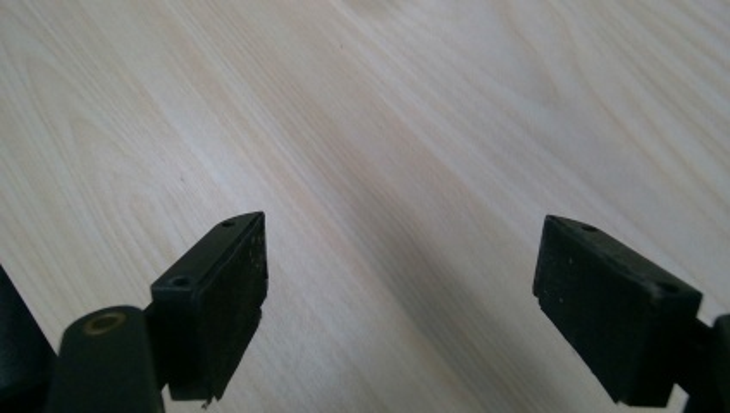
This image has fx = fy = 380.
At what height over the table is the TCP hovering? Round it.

0.04 metres

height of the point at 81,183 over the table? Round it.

0.00 metres

